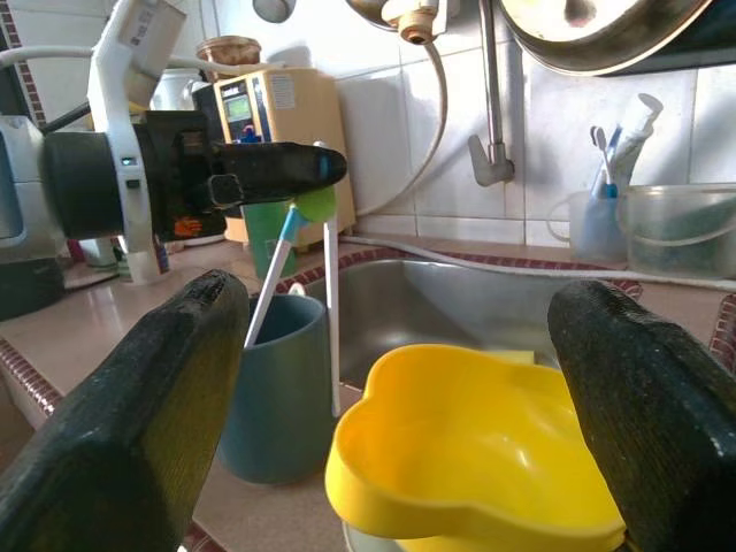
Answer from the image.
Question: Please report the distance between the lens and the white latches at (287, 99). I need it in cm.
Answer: I don't see any white latches in this image.

Question: Give a pixel on the bowl, and its distance along the optical axis in cm.
Answer: (470, 450), 21.6 cm

Question: Find any cup. Give the pixel, then the depth in cm.
Answer: (276, 385), 24.0 cm

